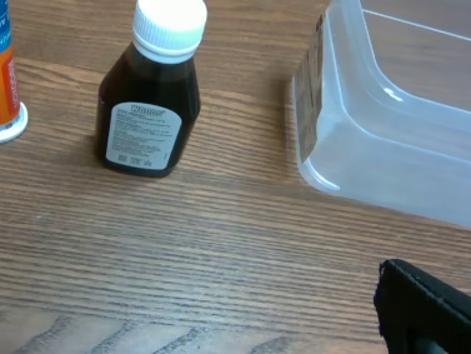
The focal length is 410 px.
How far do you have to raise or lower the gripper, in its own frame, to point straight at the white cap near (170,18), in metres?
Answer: 0.041 metres up
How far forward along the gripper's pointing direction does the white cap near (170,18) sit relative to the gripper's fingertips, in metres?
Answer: 0.092 metres
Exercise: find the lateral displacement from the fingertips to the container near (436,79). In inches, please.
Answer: 8.1 inches right
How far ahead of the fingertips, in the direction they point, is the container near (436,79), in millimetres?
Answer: 239 millimetres
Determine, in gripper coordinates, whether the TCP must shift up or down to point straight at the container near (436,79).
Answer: down
